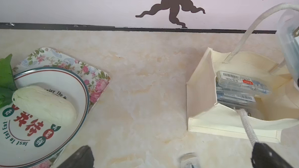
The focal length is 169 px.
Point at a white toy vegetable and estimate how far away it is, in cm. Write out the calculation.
Location: (45, 104)
Opposite edges: (15, 91), (75, 120)
Size in the image = √((75 - 15)² + (120 - 91)²) = 67 px
Actual size ≈ 12.6 cm
Depth = focal length · actual size / size in the image = 169 · 12.6 / 67 = 31.8 cm
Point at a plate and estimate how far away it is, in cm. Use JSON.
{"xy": [5, 145], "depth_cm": 30.5}
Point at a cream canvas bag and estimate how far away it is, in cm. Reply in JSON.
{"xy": [227, 125], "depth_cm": 37.4}
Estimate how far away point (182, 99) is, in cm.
44.3
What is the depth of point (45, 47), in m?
0.437
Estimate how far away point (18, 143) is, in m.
0.311
